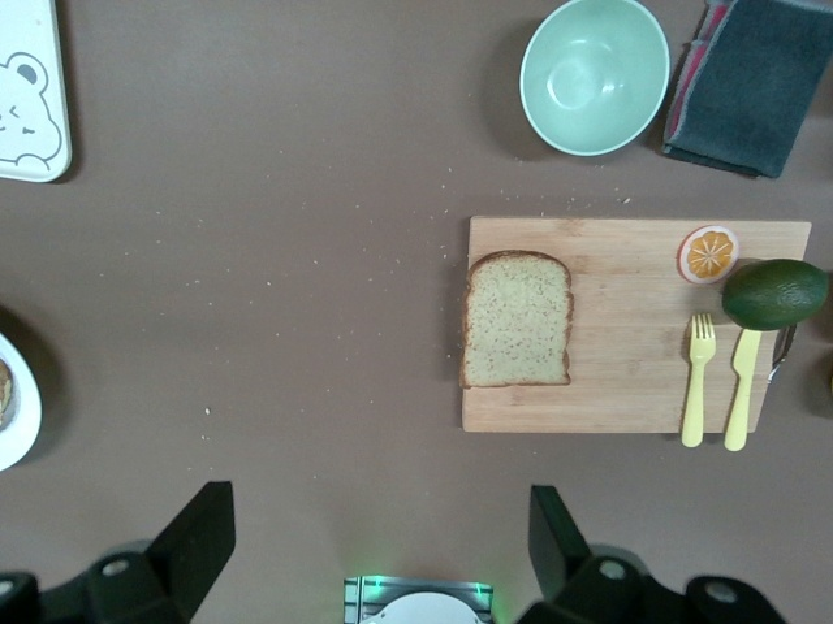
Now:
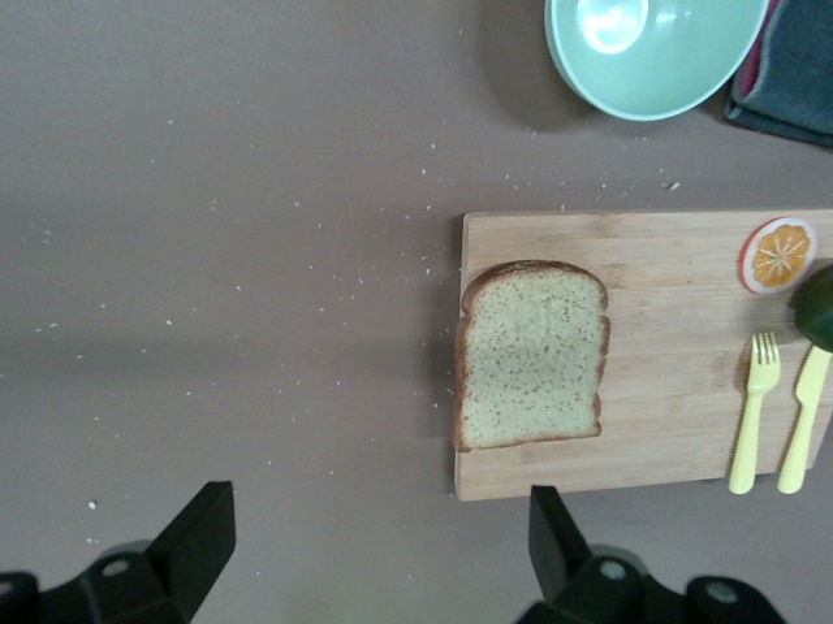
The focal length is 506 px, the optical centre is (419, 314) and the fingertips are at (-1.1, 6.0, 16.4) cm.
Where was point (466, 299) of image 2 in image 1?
[469, 275]
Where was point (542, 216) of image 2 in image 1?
[524, 219]
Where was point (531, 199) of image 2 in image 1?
[519, 207]
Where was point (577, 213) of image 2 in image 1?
[550, 218]
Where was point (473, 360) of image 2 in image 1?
[472, 319]
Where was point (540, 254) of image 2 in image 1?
[523, 246]
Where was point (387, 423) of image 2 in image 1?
[413, 366]
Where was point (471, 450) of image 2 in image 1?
[471, 387]
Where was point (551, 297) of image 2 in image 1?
[529, 276]
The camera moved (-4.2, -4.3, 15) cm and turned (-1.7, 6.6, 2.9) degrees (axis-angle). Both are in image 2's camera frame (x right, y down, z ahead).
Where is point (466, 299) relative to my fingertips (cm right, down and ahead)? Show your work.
Match in image 1: (469, 275)
Lens distortion: small
Without the rotation = (469, 275) rotated by (1.7, -6.6, -2.9) degrees = (408, 259)
Disparity in x = 408 - 466 = -58 px
Pixels from centre = 408 - 419 = -11 px
Depth = (focal length * move right - pixels from centre * move ahead) / disparity = (506 * (-4.2) - (-11) * 15) / (-58) = (-2125.2 - (-165)) / (-58) = -1960.2 / (-58) = 33.8 cm
Right of the camera = (x - centre x) * depth / focal length = (466 - 419) * 33.8 / 506 = 3.1 cm
Down from the camera = (y - centre y) * depth / focal length = (299 - 314) * 33.8 / 506 = -1.0 cm
Offset = (right, down, depth) - fingertips = (3.1, -1.0, 33.8) - (-1.1, 6.0, 16.4) = (4.2, -7.0, 17.4) cm
Would the fingertips close on that exact spot? no
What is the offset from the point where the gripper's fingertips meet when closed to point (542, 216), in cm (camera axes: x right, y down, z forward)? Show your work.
Match in image 1: (524, 219)
Lens distortion: small
Without the rotation = (524, 219) rotated by (1.7, -6.6, -2.9) degrees = (460, 201)
Disparity in x = 460 - 542 = -82 px
Pixels from centre = 460 - 419 = 41 px
Depth = (focal length * move right - pixels from centre * move ahead) / disparity = (506 * (-4.2) - 41 * 15) / (-82) = (-2125.2 - 615) / (-82) = -2740.2 / (-82) = 33.4 cm
Right of the camera = (x - centre x) * depth / focal length = (542 - 419) * 33.4 / 506 = 8.1 cm
Down from the camera = (y - centre y) * depth / focal length = (216 - 314) * 33.4 / 506 = -6.5 cm
Offset = (right, down, depth) - fingertips = (8.1, -6.5, 33.4) - (-1.1, 6.0, 16.4) = (9.2, -12.5, 17.0) cm
Would the fingertips close on that exact spot? no
